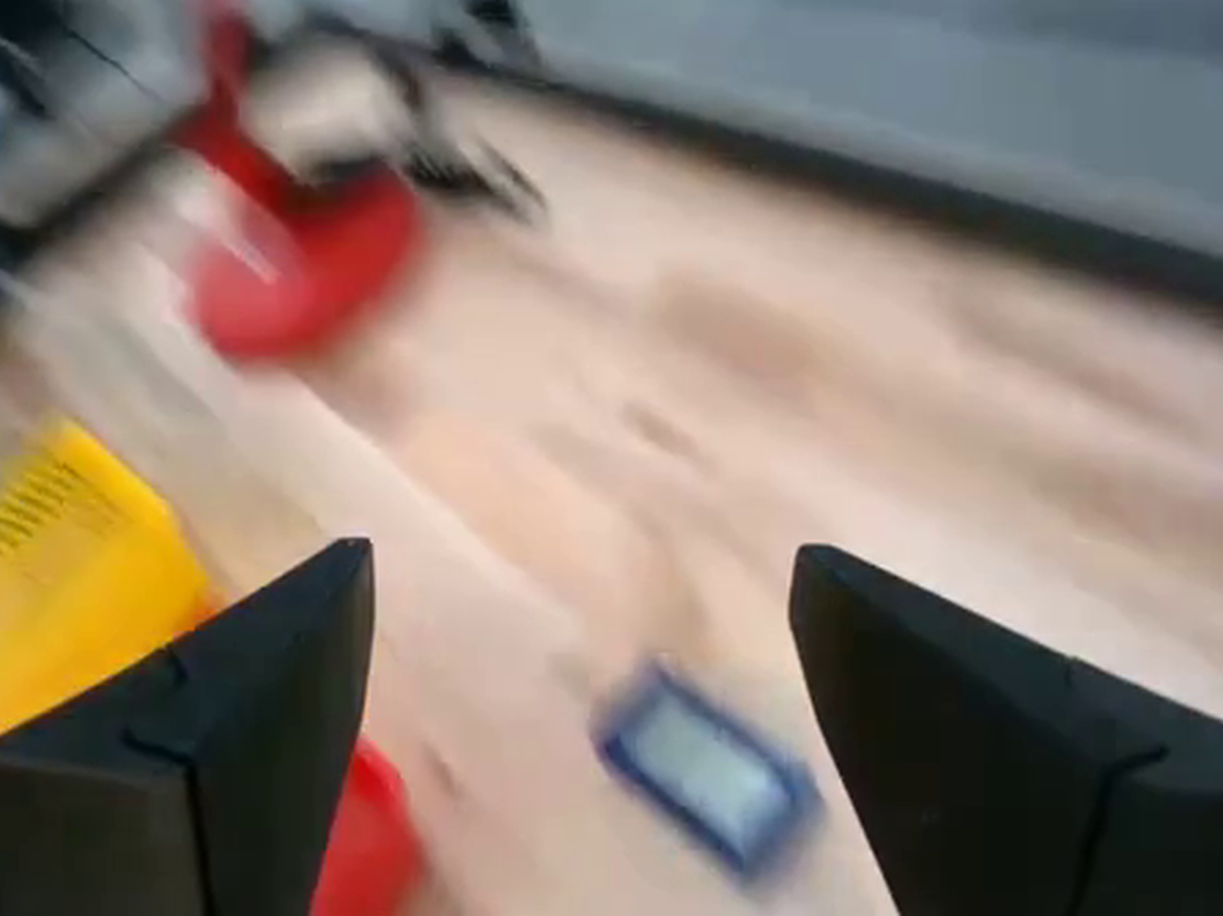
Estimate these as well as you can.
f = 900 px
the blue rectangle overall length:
69 mm
